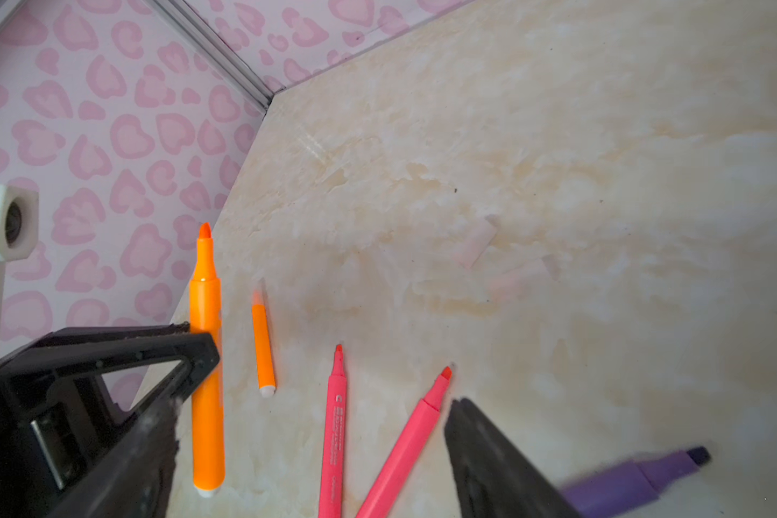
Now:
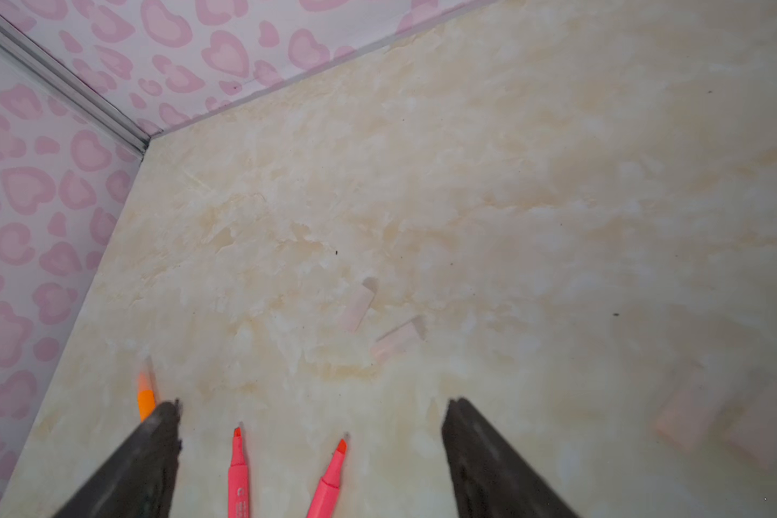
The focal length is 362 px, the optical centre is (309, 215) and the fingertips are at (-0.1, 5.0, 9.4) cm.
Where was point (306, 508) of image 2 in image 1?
[403, 424]
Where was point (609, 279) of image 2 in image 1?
out of view
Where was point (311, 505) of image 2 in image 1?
[408, 423]
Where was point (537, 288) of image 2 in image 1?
[726, 228]
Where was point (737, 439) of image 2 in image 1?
out of view
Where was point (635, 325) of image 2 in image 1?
out of view
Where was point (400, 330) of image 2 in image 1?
[526, 269]
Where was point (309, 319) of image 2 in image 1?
[419, 254]
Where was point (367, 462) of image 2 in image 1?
[473, 392]
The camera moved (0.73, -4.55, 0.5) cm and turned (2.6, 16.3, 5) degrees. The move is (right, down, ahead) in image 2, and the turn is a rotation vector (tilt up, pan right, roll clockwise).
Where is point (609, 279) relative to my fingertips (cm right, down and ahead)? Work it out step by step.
Match in image 1: out of view, so can't triangulate
Depth by eye ≈ 22.2 cm
Right of the camera ≈ 18.5 cm
Down from the camera ≈ 3.7 cm
Offset = (right, down, depth) − fingertips = (18.5, 3.7, 22.2) − (-0.1, 5.0, 9.4) = (18.6, -1.3, 12.8) cm
Between the fingers? no
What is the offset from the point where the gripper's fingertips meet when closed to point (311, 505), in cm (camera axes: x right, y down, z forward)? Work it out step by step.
Match in image 1: (408, 423)
Lens distortion: small
Without the rotation = (408, 423) rotated by (-2.6, -16.3, -5) degrees = (322, 431)
Parallax in y = 431 − 505 = -74 px
Pixels from centre = 431 − 215 = 216 px
Depth = (focal length × move down − pixels from centre × move ahead) / parallax = (362 × (-4.55) − 216 × 0.5) / (-74) = (-1647.1 − 108) / (-74) = -1755.1 / (-74) = 23.7 cm
Right of the camera ≈ 0.2 cm
Down from the camera ≈ 17.9 cm
Offset = (right, down, depth) − fingertips = (0.2, 17.9, 23.7) − (-0.1, 5.0, 9.4) = (0.3, 12.9, 14.3) cm
Between the fingers? no
